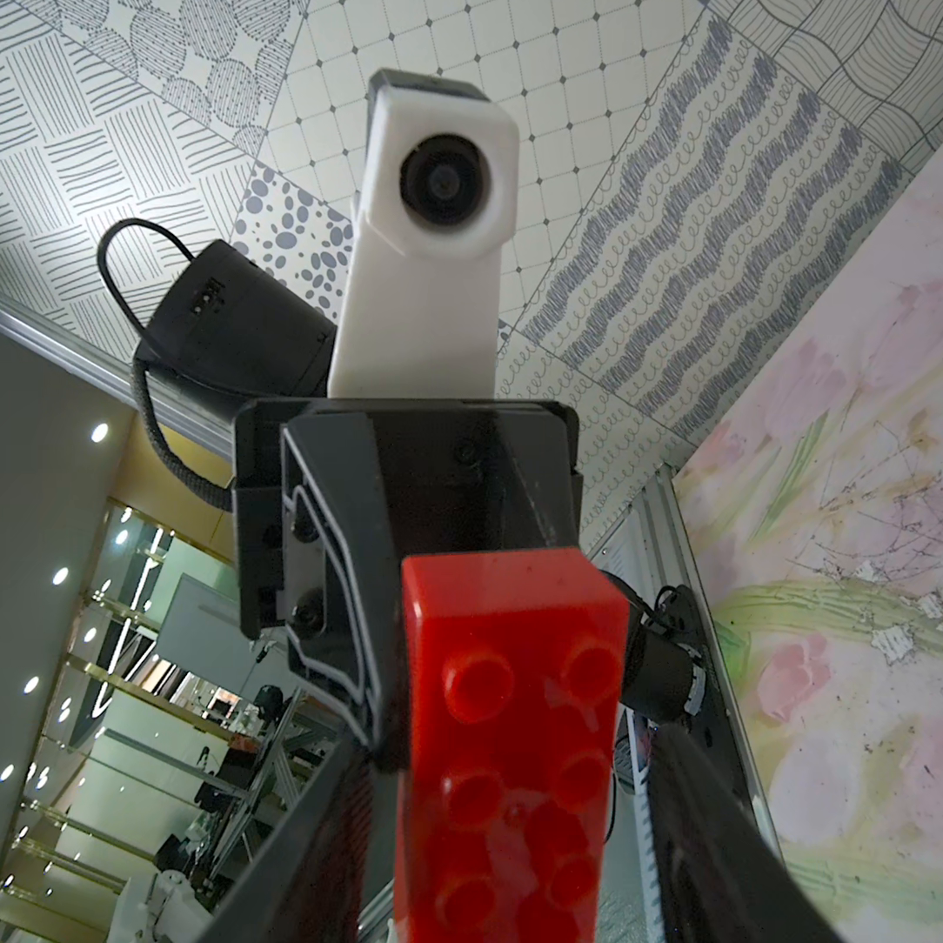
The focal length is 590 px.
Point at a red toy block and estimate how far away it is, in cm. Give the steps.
Pixel: (514, 618)
Opposite edges: (410, 752), (610, 757)
Span in the image = √((610 - 410)² + (757 - 752)²) = 200 px
Real span ≈ 2.9 cm
Distance = focal length · real span / span in the image = 590 · 2.9 / 200 = 8.6 cm
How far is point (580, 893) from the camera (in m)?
0.089
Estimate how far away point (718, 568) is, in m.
0.553
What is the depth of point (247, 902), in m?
0.062
